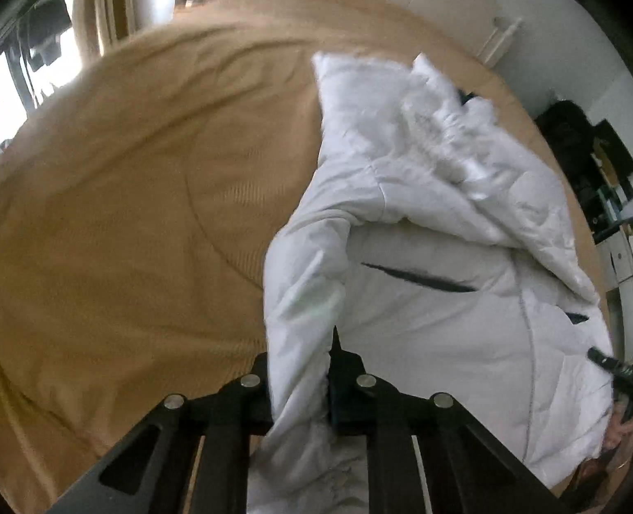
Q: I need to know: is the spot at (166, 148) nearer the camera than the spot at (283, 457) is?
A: no
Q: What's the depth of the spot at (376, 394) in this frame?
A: 7.2cm
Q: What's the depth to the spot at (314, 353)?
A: 8.5cm
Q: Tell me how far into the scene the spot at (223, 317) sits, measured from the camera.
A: 14.2cm
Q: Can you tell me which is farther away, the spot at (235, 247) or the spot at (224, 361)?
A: the spot at (235, 247)
